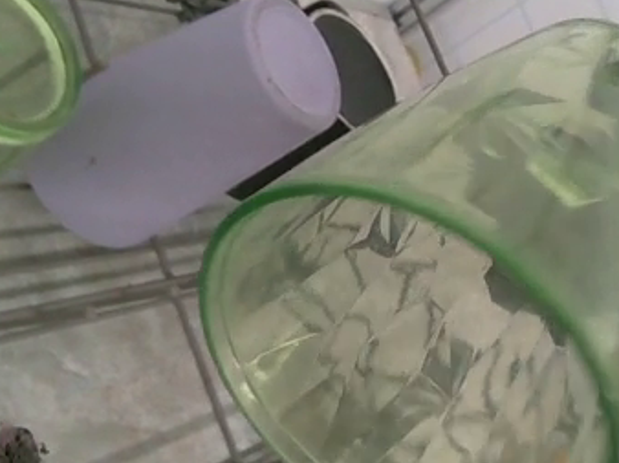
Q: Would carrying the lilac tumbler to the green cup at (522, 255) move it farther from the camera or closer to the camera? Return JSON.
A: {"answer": "closer"}
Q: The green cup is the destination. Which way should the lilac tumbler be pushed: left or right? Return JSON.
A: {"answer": "right"}
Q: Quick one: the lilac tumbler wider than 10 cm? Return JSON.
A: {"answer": false}
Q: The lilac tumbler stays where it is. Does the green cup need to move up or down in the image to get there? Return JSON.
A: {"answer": "up"}
